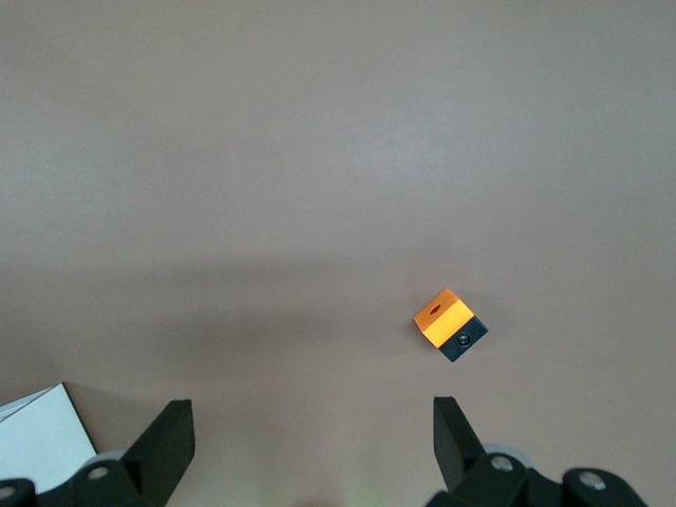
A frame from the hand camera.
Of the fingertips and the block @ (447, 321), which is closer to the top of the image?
The block @ (447, 321) is nearer the top of the image than the fingertips.

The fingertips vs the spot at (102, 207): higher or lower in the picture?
In the picture, the fingertips appear lower than the spot at (102, 207).

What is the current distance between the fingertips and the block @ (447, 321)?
I'd put it at 43.8 cm.

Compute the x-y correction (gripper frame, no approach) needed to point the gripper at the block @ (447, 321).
Go 16.4 cm to the right and 8.0 cm down.

